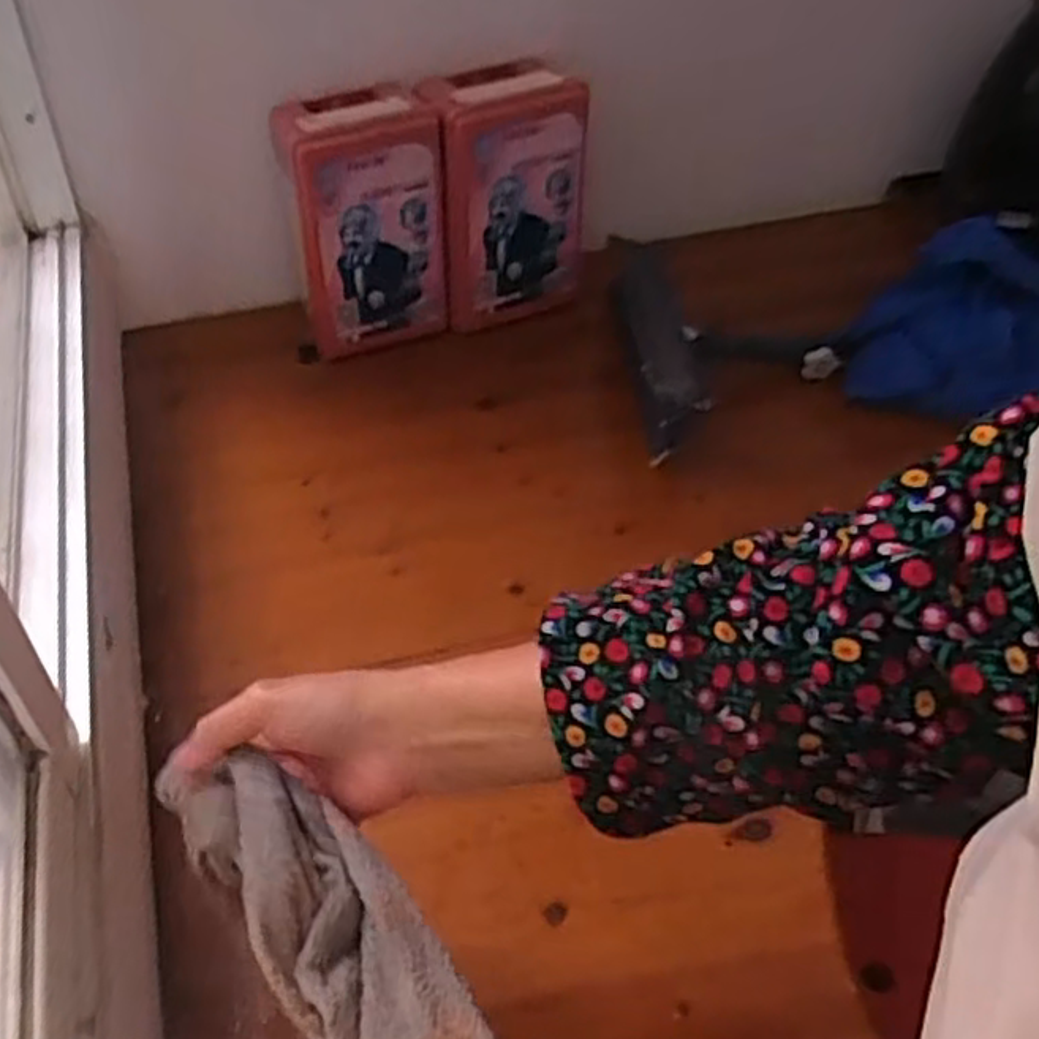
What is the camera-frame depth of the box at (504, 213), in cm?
95.6
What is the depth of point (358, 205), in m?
0.892
